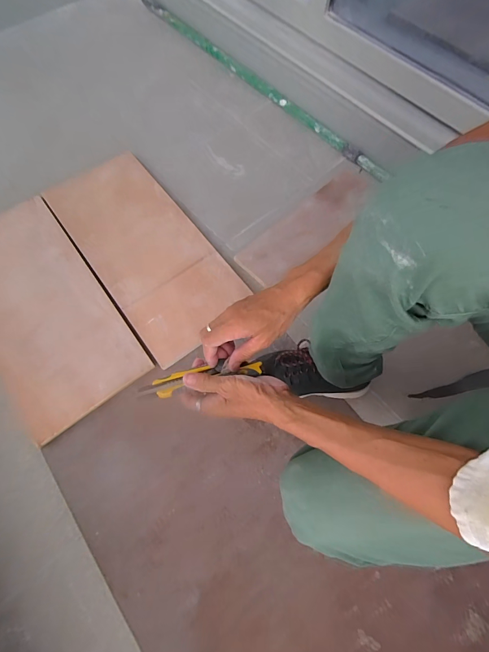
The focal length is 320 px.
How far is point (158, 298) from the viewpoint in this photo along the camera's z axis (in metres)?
0.68

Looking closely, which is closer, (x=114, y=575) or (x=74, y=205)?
(x=114, y=575)

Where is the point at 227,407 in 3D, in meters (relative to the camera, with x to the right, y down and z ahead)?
(-0.021, 0.099, 0.390)

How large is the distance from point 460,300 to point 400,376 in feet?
1.52

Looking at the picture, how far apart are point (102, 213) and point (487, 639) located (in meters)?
1.01

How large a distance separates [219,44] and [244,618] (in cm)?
141.3

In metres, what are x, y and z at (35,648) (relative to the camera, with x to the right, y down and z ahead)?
(-0.321, 0.494, 0.489)

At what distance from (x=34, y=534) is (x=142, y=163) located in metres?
0.84

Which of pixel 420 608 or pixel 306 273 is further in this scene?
pixel 420 608

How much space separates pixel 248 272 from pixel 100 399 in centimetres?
39.9

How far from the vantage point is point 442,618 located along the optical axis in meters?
0.46

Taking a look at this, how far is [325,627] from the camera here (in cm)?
47.5

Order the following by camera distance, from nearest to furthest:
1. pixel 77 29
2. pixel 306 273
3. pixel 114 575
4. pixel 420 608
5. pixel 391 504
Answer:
1. pixel 391 504
2. pixel 306 273
3. pixel 420 608
4. pixel 114 575
5. pixel 77 29

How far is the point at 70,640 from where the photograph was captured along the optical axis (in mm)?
495

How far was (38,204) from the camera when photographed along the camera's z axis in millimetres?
773

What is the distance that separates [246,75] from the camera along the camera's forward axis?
974 millimetres

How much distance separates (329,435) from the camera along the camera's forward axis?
0.34m

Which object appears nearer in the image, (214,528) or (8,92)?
(214,528)

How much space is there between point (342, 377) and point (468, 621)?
37.5 cm

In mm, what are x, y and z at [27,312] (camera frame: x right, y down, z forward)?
(-446, -28, 655)

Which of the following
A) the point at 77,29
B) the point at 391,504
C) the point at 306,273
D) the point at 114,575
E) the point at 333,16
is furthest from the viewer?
the point at 77,29

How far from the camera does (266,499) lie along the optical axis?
561 millimetres

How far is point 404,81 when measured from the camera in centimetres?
71.7
